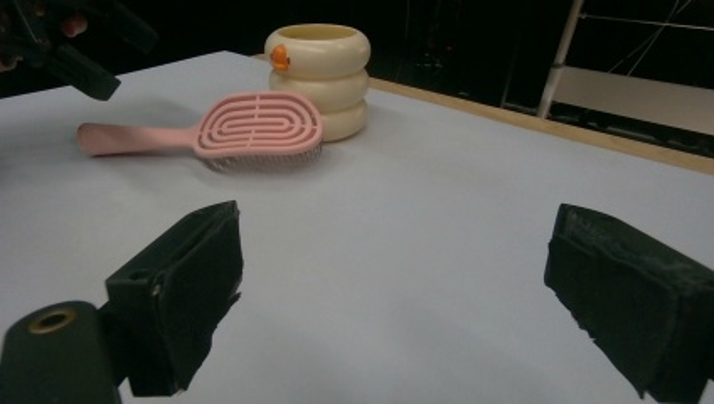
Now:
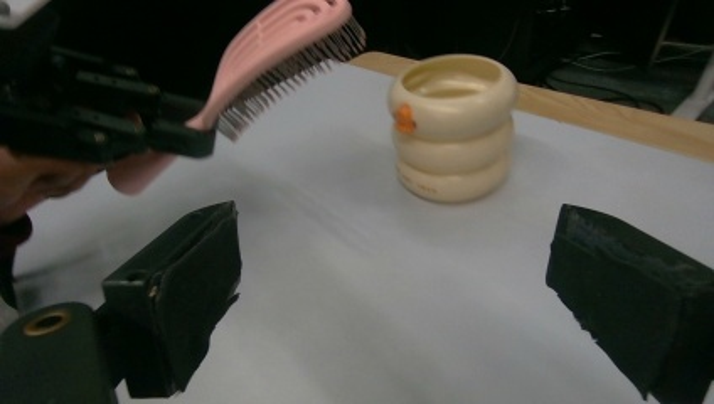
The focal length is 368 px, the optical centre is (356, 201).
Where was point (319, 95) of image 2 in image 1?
[212, 76]
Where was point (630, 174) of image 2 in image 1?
[454, 129]
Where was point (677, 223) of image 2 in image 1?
[479, 153]
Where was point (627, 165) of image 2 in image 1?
[453, 124]
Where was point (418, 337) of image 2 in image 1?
[282, 217]
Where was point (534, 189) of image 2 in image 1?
[386, 135]
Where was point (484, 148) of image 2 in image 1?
[344, 90]
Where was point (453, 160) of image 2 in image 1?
[320, 97]
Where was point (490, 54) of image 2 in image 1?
hidden
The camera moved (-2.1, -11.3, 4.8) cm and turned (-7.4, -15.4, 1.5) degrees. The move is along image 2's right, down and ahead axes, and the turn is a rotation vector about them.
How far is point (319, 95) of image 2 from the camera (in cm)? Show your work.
Match in image 1: (212, 76)
Lens distortion: small
With the camera's turn undone = (212, 76) rotated by (7.4, 15.4, -1.5) degrees = (309, 33)
Disparity in y = 33 − 95 = -62 px
Pixels from centre = 33 − 201 = -168 px
Depth = (focal length × move down − pixels from centre × move ahead) ÷ disparity = (368 × (-11.3) − (-168) × 4.8) ÷ (-62) = (-4158.4 − (-806.4)) ÷ (-62) = -3352 ÷ (-62) = 54.1 cm
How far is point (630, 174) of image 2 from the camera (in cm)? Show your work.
Match in image 1: (454, 129)
Lens distortion: small
With the camera's turn undone = (454, 129) rotated by (7.4, 15.4, -1.5) degrees = (575, 61)
Disparity in y = 61 − 174 = -113 px
Pixels from centre = 61 − 201 = -140 px
Depth = (focal length × move down − pixels from centre × move ahead) ÷ disparity = (368 × (-11.3) − (-140) × 4.8) ÷ (-113) = (-4158.4 − (-672)) ÷ (-113) = -3486.4 ÷ (-113) = 30.9 cm
